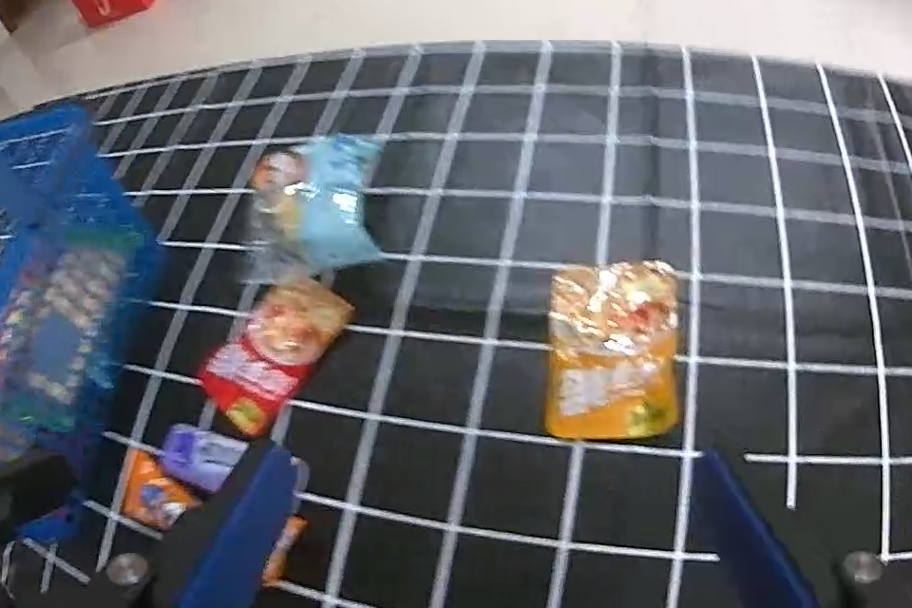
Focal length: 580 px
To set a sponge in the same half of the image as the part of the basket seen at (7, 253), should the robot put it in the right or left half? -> left
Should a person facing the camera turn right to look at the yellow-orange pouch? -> no
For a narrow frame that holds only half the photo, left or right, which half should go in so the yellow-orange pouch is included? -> right
